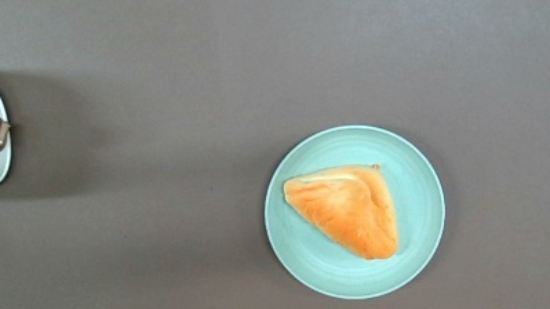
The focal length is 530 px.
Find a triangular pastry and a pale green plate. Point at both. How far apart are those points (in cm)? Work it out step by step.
Triangular pastry: at (346, 211), depth ≈ 56.9 cm
Pale green plate: at (415, 243), depth ≈ 60.9 cm
Offset across the image ≈ 8.8 cm
Depth offset = 60.9 − 56.9 = 4.0 cm
Total distance = √(offset across the image² + depth offset²) = √(8.8² + 4.0²) = 9.7 cm
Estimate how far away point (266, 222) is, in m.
0.597
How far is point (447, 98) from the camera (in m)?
0.590
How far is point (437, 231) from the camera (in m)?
0.602
